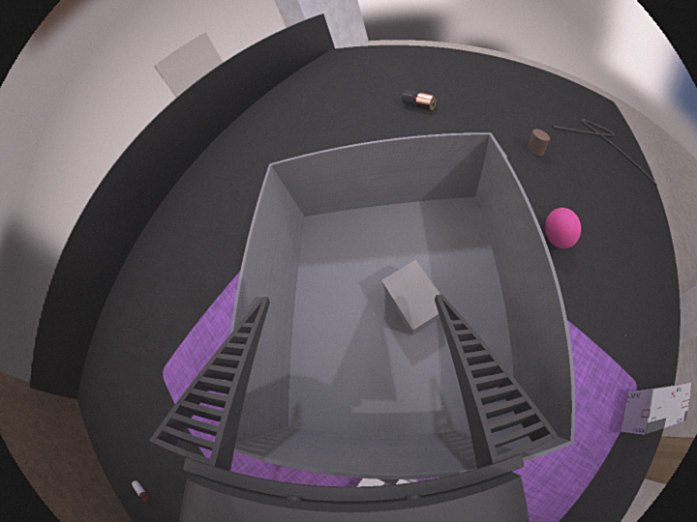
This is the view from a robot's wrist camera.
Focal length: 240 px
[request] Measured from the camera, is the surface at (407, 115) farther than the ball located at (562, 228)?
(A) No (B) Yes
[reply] (B)
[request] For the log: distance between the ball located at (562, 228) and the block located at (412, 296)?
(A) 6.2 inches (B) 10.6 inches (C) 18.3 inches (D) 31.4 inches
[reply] (A)
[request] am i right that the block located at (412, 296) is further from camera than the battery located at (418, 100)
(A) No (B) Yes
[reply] (A)
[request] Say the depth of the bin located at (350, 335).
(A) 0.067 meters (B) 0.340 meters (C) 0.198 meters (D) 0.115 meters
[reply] (C)
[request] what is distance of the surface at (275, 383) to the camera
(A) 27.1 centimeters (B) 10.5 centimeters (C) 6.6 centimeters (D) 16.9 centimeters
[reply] (D)
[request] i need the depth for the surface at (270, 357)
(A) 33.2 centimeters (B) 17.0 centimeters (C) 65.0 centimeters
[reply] (B)
